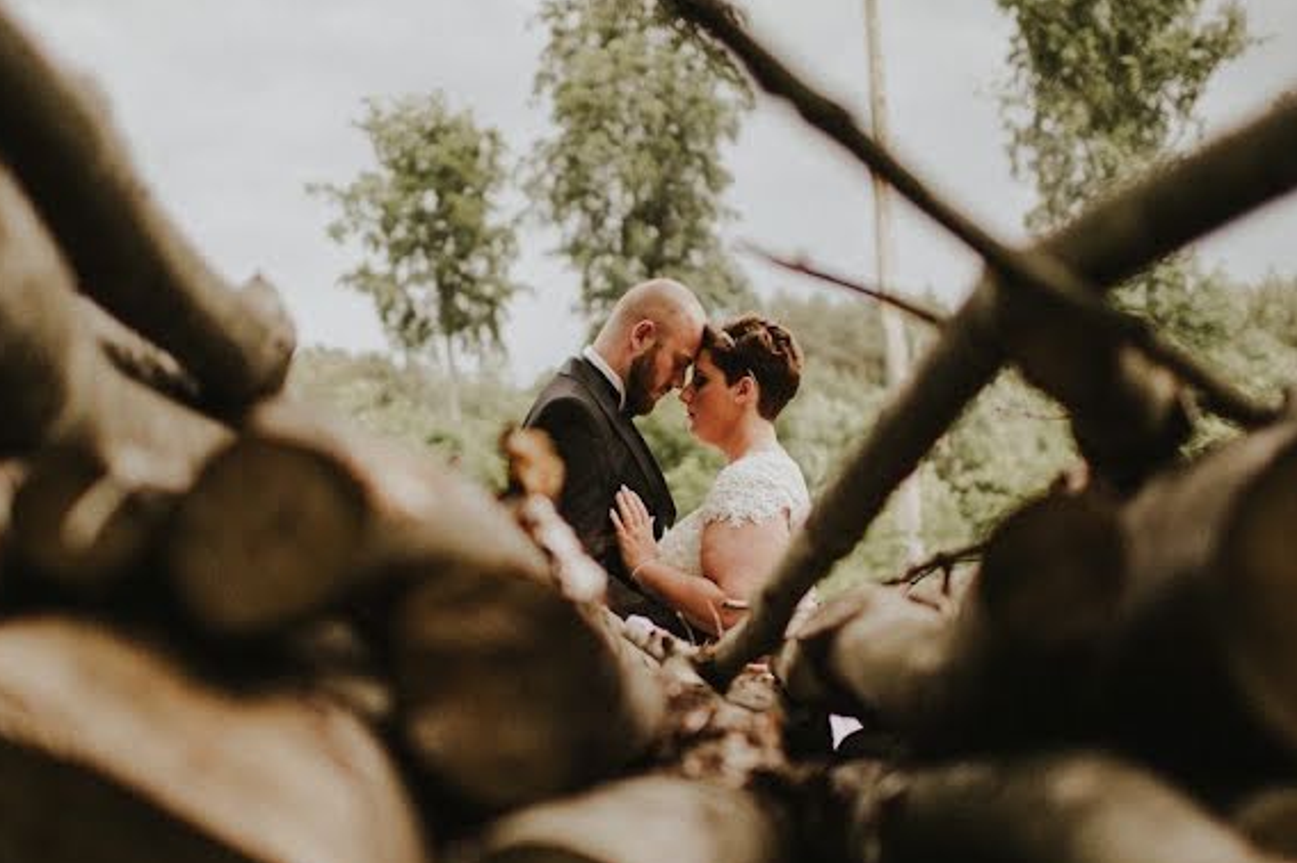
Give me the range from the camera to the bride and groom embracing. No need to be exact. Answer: Around 310 cm
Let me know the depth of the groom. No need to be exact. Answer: Around 299 cm
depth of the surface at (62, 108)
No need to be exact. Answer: Around 116 cm
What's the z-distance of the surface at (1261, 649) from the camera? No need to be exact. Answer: Around 101 cm
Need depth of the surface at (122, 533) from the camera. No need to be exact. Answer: Around 108 cm
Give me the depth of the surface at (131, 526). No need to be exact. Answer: Around 108 cm
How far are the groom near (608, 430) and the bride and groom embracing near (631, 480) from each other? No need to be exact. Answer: Around 16 cm
